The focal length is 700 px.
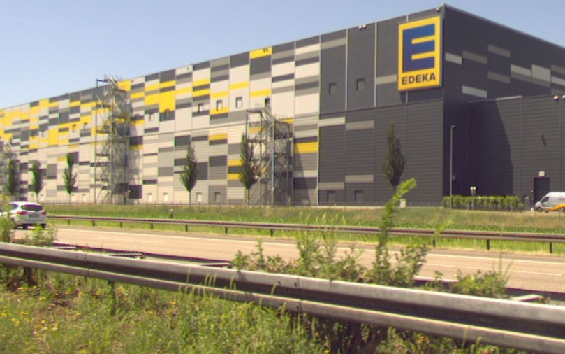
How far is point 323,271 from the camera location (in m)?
15.8

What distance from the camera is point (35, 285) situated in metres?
12.7

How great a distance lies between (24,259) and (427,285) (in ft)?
21.7

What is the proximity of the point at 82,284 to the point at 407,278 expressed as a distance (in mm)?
6075

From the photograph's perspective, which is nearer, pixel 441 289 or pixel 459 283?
pixel 441 289

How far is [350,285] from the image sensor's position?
12.8 meters

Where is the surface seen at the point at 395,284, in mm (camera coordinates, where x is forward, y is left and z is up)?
(13075, -2179, -1983)

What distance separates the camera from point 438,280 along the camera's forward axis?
13.8 meters

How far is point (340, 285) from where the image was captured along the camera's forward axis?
42.3ft

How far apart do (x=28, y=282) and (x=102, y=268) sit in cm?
284

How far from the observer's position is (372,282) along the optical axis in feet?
43.2

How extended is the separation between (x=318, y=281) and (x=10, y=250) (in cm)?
524

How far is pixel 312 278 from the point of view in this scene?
13.8 meters

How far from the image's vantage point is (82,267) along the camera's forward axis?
9.05 meters

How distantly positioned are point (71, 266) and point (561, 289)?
27.1ft

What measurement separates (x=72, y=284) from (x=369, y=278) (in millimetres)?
5417

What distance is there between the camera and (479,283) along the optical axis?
13.3 m

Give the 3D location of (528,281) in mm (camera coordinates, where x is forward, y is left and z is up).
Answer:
(13895, -5131, -2124)

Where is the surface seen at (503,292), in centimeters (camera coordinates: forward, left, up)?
(1161, -383, -194)
